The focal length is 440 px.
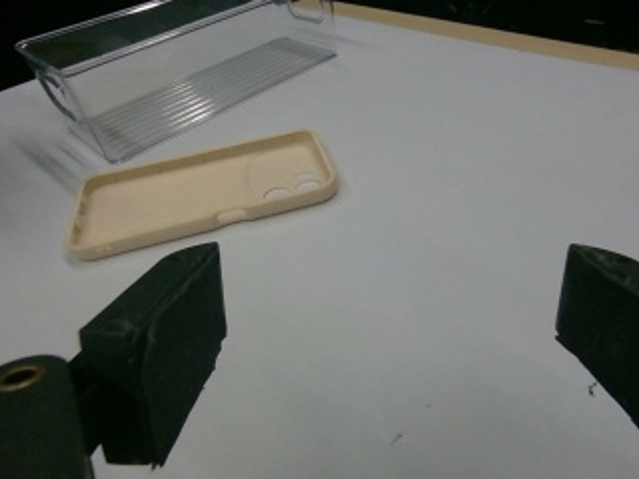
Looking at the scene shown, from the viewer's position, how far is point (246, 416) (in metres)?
0.18

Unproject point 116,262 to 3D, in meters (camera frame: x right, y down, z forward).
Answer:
(-0.118, 0.013, 0.263)

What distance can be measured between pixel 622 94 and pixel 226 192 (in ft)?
1.04

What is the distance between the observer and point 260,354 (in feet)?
0.67

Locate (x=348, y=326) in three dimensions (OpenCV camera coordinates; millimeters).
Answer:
(14, 42, 208)

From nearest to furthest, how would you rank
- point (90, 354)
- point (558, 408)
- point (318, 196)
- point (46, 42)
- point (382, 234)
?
point (90, 354), point (558, 408), point (382, 234), point (318, 196), point (46, 42)

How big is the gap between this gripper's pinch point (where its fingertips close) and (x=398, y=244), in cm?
13.4

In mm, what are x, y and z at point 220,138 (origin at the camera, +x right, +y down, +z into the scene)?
(-78, -80, 352)

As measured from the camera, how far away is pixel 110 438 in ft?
0.23

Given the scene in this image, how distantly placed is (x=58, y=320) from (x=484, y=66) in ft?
1.27

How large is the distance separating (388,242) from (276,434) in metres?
0.12

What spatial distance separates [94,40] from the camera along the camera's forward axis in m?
0.38

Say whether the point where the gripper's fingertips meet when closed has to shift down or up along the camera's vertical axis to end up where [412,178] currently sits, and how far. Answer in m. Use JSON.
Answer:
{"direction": "up", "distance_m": 0.047}

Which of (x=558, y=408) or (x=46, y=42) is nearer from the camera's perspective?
(x=558, y=408)

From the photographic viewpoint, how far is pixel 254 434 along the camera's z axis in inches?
6.98

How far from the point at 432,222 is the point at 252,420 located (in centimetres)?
14.5

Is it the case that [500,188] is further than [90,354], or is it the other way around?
[500,188]

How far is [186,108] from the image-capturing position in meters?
0.37

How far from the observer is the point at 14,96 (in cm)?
46.5

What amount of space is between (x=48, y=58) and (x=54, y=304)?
0.22m

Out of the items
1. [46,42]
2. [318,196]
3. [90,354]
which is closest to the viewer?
[90,354]

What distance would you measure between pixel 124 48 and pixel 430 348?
0.943 feet

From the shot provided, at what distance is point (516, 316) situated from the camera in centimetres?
19.8

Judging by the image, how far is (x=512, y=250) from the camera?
8.98 inches

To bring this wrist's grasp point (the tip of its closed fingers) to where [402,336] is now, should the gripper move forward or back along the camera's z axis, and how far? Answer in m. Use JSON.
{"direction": "forward", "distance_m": 0.088}

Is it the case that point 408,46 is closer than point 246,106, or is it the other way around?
point 246,106

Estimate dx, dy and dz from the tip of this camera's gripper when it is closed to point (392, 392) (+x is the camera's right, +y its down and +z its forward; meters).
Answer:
(0.013, 0.058, 0.070)
